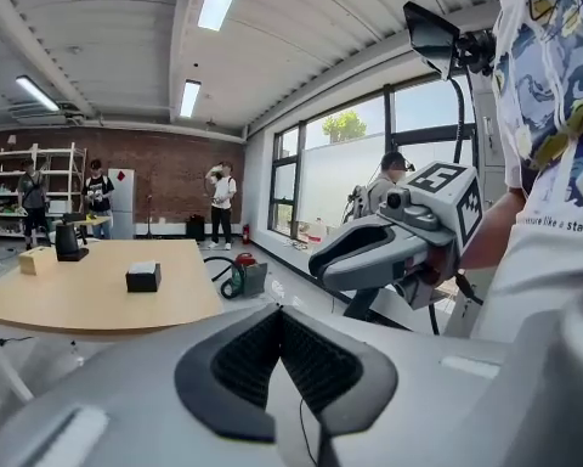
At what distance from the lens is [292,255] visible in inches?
117.97

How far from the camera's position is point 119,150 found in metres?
2.78

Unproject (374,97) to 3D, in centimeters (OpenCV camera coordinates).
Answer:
(108.9, -168.9, 187.7)

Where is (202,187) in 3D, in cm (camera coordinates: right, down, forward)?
(-219.5, -110.7, 411.0)

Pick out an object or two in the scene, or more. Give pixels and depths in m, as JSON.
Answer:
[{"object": "box", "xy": [142, 277], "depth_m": 0.542}]

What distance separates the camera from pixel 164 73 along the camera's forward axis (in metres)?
1.73

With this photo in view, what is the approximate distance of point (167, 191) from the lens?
3.65 meters

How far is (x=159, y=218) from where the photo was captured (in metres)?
3.69

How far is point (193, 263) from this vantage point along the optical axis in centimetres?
90.7

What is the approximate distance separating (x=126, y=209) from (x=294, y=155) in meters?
3.51

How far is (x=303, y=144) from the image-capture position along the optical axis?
10.099ft

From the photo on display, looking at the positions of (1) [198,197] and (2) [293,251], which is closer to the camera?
(2) [293,251]

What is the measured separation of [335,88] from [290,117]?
1.10 meters

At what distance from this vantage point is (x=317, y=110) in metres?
2.56

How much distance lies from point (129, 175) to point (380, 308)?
14.860ft

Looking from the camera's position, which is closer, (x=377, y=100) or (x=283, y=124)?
(x=377, y=100)

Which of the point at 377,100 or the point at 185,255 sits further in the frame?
the point at 377,100

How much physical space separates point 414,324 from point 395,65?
2534 mm
